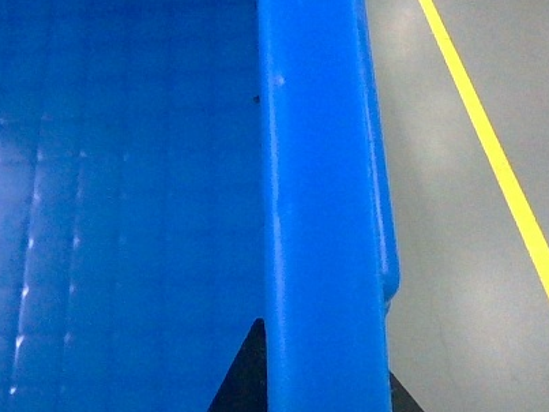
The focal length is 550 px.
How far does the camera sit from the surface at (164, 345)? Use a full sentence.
The distance from the camera to the surface at (164, 345) comes out to 22.5 cm.
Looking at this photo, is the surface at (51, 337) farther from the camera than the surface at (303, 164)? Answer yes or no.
Yes
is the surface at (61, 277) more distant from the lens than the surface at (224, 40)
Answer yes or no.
No
